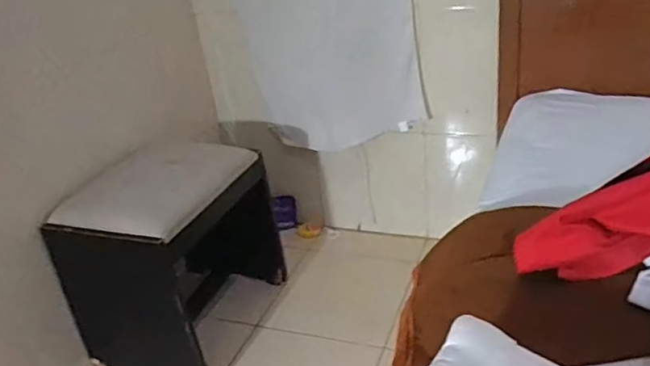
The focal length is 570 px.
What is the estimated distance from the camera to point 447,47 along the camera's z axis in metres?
1.749

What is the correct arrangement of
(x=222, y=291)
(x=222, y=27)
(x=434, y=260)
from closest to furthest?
1. (x=434, y=260)
2. (x=222, y=291)
3. (x=222, y=27)

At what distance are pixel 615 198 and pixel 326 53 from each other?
1.271 metres

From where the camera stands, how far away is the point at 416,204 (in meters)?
1.990

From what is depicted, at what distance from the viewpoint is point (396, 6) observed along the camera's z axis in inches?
67.35

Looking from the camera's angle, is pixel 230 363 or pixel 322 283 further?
pixel 322 283

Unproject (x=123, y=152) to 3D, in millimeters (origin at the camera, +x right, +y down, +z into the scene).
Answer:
(-650, -100, 1897)

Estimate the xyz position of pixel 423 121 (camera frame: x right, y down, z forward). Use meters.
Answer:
(0.323, -0.200, 1.855)

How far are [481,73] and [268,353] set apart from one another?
107.3 cm

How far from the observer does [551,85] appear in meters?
1.576

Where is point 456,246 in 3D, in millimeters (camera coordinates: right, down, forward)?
(235, 113, 1019)

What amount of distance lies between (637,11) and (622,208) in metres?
0.869

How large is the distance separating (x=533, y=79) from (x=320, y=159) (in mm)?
821

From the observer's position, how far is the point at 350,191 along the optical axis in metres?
2.072

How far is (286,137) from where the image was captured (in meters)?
2.128

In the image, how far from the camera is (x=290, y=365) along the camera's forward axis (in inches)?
66.98

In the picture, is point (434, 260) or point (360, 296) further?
point (360, 296)

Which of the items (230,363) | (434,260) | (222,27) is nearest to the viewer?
(434,260)

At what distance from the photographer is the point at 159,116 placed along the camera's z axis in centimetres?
196.7

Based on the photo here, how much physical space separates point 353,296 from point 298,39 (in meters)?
0.883

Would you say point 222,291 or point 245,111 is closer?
point 222,291

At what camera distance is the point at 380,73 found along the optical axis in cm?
184.0

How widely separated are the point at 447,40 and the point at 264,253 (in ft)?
2.923
